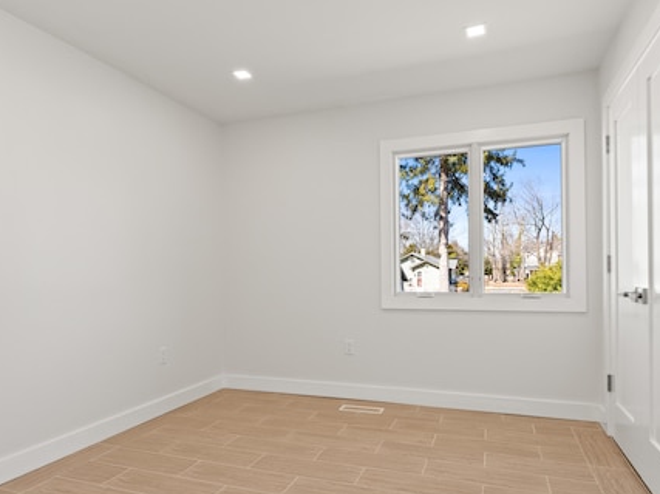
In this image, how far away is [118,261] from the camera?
125 inches

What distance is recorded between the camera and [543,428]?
9.83ft

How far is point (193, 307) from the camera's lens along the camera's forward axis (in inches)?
154

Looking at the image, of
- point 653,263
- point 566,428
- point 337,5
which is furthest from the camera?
point 566,428

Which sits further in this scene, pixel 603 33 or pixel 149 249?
pixel 149 249

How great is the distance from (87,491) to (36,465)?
1.74 ft

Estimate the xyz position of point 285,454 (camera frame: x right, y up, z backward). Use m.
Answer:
(-0.27, -1.25, -2.62)

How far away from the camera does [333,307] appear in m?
3.92

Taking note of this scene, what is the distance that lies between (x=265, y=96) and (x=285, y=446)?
2.70 meters

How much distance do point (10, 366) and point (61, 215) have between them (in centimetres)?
92

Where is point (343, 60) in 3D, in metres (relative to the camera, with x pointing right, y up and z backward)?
(0.10, 1.26, -3.17)

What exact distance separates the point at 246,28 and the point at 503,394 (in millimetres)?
3095

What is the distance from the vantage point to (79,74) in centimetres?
298

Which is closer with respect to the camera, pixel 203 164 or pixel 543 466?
pixel 543 466

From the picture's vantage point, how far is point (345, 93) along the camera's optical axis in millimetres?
3712

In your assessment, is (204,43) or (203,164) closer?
(204,43)

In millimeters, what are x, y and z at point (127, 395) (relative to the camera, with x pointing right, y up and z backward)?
(-1447, -1072, -3164)

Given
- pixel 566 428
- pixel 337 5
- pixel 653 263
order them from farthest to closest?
pixel 566 428 → pixel 337 5 → pixel 653 263

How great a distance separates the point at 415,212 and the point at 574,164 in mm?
1228

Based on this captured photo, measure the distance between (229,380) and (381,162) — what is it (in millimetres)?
2446

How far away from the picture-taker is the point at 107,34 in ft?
9.28

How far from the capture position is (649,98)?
2.17 m

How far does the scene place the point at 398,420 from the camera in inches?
126
